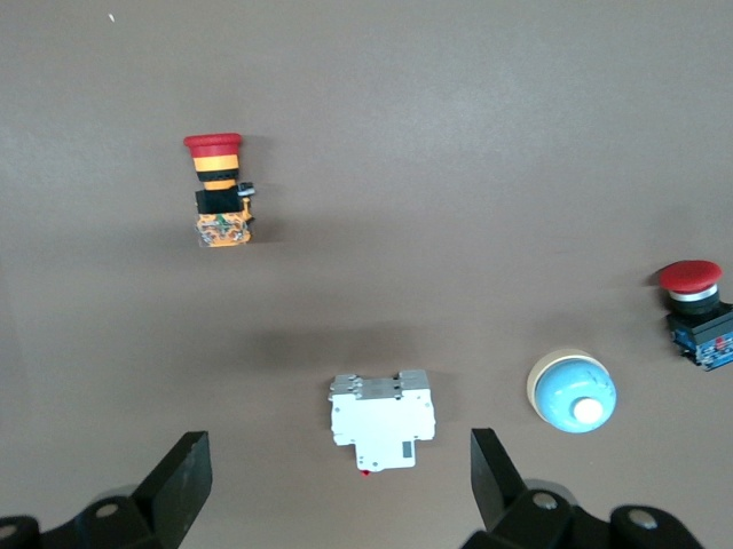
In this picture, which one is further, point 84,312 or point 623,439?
point 623,439

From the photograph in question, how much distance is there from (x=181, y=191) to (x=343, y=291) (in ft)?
0.47

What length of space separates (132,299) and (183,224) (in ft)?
0.25

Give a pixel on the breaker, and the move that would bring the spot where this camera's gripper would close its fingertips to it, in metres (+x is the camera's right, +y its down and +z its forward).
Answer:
(381,418), offset (0.021, 0.047, 0.169)

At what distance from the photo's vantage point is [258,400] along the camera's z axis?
0.37 meters

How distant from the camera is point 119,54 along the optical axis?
30.9cm

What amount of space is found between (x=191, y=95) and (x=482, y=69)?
0.21m

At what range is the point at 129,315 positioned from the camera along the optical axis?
0.35 m

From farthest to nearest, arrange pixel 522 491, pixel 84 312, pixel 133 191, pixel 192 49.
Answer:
1. pixel 84 312
2. pixel 133 191
3. pixel 192 49
4. pixel 522 491

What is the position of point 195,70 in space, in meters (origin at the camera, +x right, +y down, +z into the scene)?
(-0.123, -0.146, 0.311)

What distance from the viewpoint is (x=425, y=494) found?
0.39m

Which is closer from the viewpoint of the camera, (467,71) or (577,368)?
(467,71)

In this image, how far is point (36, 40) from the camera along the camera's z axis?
12.09 inches

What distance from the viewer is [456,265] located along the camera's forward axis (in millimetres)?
342

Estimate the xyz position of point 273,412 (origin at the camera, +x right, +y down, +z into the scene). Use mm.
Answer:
(-80, 114, 371)

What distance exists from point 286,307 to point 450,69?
0.21 m

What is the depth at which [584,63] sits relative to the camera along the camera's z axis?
12.17 inches

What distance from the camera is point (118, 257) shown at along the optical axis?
0.34m

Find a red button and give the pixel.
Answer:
[698, 315]
